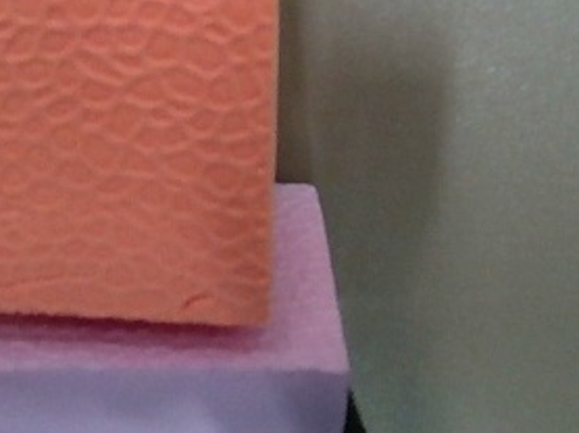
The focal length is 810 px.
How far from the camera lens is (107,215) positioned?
0.342 ft

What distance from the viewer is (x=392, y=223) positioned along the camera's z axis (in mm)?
169

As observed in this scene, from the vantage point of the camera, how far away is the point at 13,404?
11.7 centimetres

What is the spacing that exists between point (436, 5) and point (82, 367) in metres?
0.09

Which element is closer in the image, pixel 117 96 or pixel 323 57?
pixel 117 96

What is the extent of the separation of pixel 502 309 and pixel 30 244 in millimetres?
107

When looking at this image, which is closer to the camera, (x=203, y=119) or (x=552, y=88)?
(x=203, y=119)

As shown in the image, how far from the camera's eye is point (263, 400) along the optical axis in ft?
0.39

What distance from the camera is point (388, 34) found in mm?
152

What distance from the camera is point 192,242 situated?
0.11 metres

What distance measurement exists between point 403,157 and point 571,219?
3.6 cm

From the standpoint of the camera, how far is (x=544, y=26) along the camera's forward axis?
0.496 ft

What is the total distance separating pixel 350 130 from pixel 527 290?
0.168ft

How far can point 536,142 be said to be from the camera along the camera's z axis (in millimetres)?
161

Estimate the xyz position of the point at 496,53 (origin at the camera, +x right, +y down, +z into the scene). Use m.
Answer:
(0.039, -0.031, 0.153)

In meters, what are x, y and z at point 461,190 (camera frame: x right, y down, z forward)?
(0.034, -0.006, 0.166)

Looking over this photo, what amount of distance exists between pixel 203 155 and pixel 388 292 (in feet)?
0.28

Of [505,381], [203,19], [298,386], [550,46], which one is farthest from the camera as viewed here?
[505,381]

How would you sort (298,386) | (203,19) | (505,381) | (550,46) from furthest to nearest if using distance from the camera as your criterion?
(505,381), (550,46), (298,386), (203,19)

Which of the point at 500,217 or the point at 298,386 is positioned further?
the point at 500,217

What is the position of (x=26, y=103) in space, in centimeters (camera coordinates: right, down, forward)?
(-3.3, -1.4, 9.7)

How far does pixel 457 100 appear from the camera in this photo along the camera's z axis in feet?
0.52
